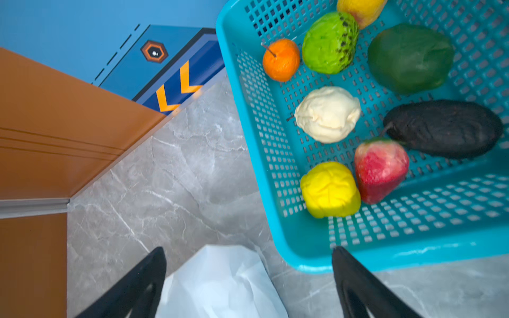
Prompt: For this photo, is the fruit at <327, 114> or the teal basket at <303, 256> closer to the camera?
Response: the teal basket

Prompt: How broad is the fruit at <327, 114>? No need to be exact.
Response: 7 centimetres

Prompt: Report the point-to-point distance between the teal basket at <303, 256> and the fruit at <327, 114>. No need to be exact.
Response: 15 centimetres

